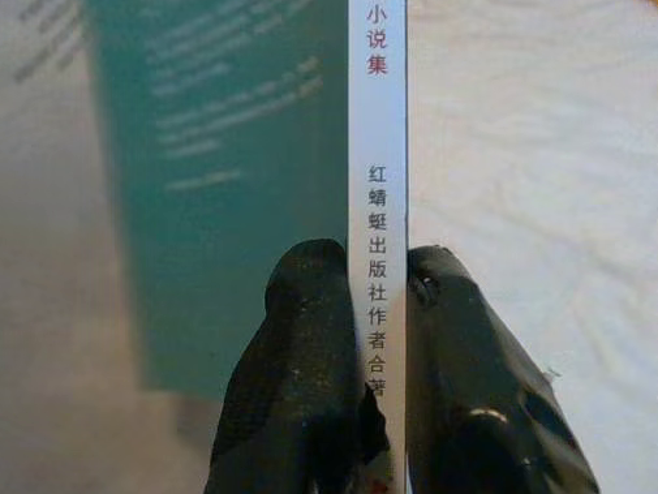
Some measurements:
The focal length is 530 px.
farther from camera (the surface at column 168, row 426 vs the surface at column 391, row 270): surface at column 168, row 426
the surface at column 417, row 333 depth value (inches): 3
closer one (the surface at column 369, row 476, the surface at column 542, row 241): surface at column 369, row 476
distance from camera to the surface at column 641, row 227 (inches): 15
lens-to-surface at column 586, row 44 distance (inches): 23
the surface at column 417, row 333 ↔ the surface at column 542, row 241 distance (inches): 14
